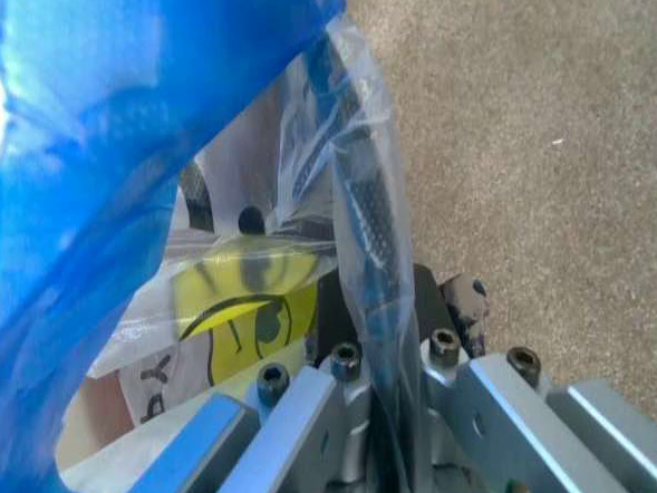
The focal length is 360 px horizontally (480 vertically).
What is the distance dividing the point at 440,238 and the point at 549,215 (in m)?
0.10

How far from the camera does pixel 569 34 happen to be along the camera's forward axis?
35.0 cm

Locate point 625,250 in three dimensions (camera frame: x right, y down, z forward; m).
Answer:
(0.254, 0.003, 0.308)

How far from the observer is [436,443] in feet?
0.30

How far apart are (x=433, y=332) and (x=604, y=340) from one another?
29.7 cm

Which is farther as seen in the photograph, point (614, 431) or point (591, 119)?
point (591, 119)

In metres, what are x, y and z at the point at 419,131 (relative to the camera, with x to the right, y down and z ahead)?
(0.104, -0.099, 0.414)

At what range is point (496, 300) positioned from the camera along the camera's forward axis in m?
0.35

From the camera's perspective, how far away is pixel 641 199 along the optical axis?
30.8 cm

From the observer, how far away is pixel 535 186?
0.35 meters

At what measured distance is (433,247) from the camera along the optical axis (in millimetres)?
390

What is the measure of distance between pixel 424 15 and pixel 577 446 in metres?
0.43

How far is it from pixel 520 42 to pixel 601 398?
1.242 ft

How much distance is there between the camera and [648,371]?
0.939ft

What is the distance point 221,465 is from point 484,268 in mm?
342

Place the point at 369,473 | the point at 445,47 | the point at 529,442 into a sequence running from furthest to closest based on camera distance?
the point at 445,47, the point at 369,473, the point at 529,442

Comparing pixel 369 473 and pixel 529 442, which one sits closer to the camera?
pixel 529 442

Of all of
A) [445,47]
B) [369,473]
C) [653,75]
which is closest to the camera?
[369,473]

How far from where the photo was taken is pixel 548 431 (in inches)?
2.51

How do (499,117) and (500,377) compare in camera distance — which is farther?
(499,117)

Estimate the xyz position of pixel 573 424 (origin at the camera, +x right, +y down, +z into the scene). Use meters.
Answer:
(0.049, 0.027, 0.072)

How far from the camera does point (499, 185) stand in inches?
14.43
